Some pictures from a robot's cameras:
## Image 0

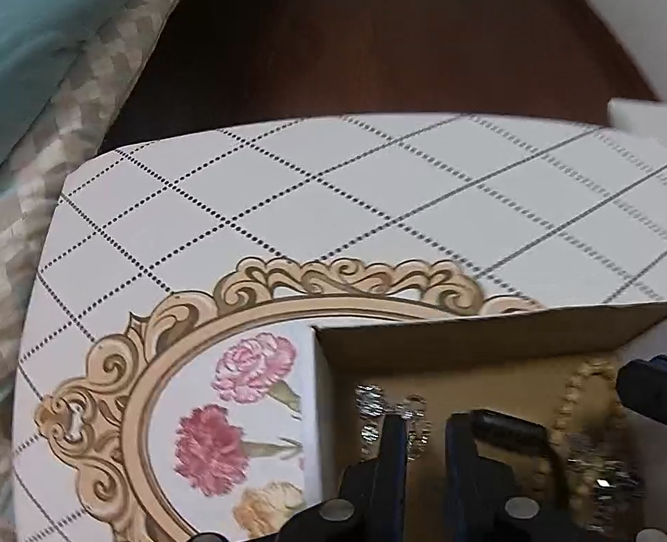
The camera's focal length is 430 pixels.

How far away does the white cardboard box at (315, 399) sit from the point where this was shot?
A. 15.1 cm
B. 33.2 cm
A
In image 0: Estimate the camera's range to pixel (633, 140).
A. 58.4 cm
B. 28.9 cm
B
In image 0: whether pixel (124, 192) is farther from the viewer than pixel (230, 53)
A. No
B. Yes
A
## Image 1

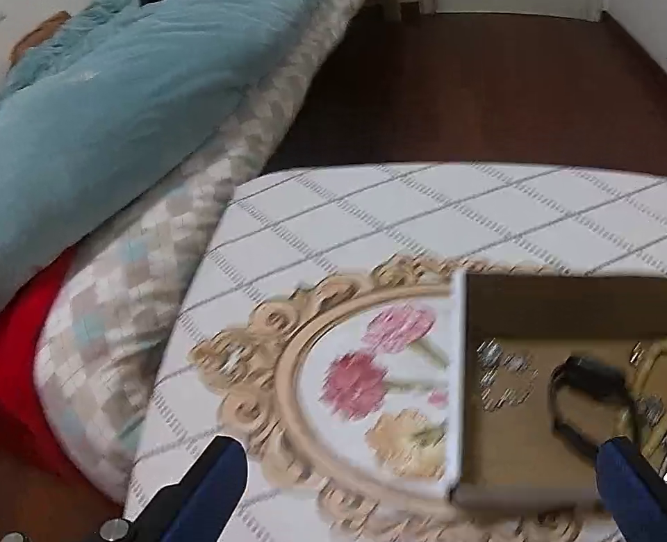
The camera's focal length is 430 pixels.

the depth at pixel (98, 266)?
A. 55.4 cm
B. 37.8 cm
B
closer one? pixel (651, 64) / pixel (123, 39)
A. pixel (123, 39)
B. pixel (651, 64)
A
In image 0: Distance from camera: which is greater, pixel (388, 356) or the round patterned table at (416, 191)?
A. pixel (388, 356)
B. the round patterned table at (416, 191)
B
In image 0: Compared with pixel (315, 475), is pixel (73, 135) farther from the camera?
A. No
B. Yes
B
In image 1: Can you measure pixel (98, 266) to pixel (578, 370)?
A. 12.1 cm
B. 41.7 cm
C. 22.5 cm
B
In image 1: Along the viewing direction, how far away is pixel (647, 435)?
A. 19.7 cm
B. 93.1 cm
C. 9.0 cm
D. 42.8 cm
A
